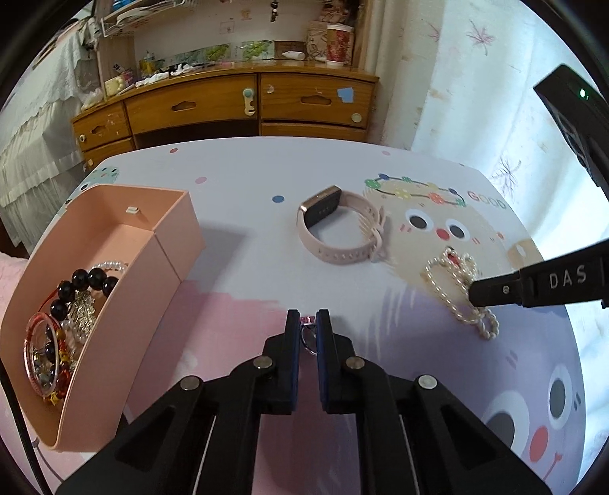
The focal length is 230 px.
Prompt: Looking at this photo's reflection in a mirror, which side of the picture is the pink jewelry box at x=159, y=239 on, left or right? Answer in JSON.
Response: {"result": "right"}

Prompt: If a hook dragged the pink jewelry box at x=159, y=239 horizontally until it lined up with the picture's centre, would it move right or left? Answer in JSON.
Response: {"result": "right"}

